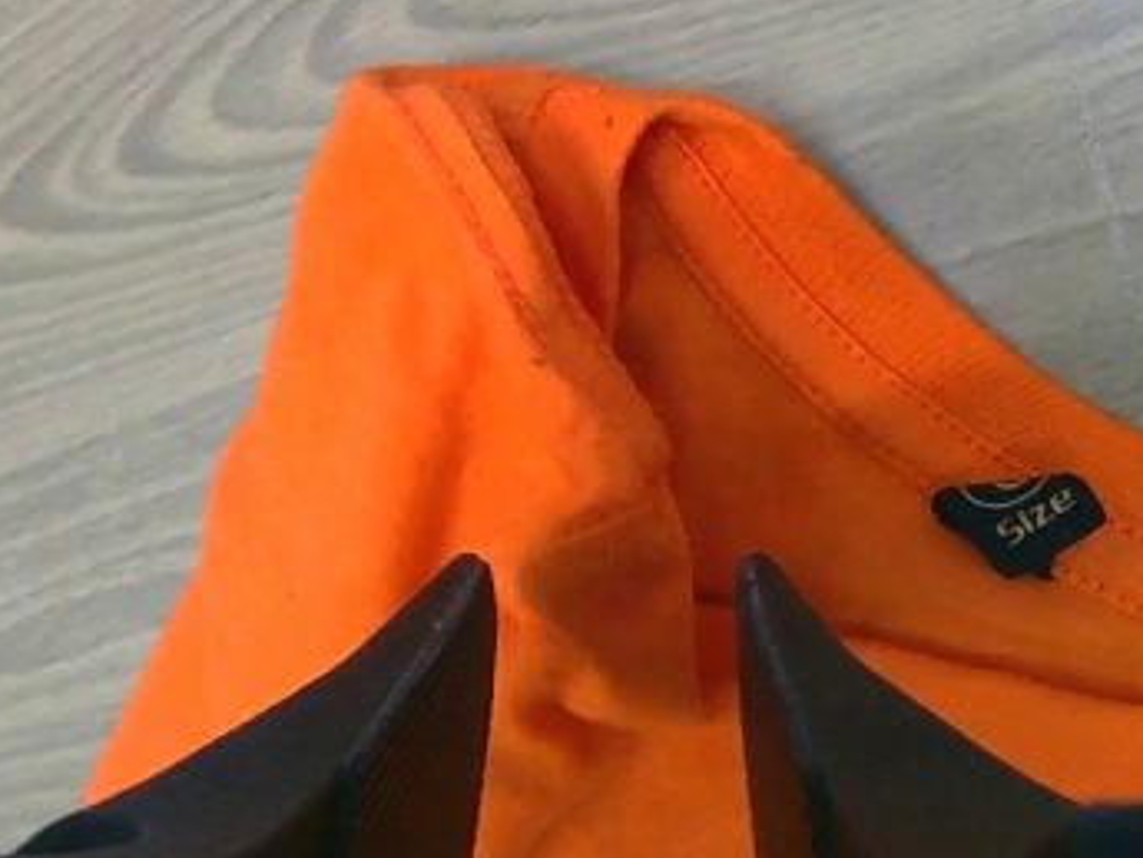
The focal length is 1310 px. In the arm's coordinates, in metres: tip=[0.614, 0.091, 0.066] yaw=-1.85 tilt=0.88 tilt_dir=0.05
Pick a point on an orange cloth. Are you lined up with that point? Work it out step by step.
Orange cloth: pixel (598, 342)
Going straight down, the gripper lands at: (669, 560)
Error right in the image ≈ -0.008 m
Error up in the image ≈ 0.029 m
Image right, in the arm's axes = (cos(yaw), sin(yaw)) = (cos(-1.85), sin(-1.85)) = (-0.276, -0.961)
Image up, in the arm's axes = (-sin(yaw), cos(yaw)) = (0.961, -0.276)
Move = error right × image right + error up × image up = -0.008 × (-0.276, -0.961) + 0.029 × (0.961, -0.276) = (0.030, 0.000) m
New position = tip + move = (0.614, 0.091) + (0.030, 0.000) = (0.644, 0.091) m
Length of the move = √(0.030² + 0.000²) = 0.030 m
Lined up (within 0.02 m)? 0.030 ≥ 0.02, so no
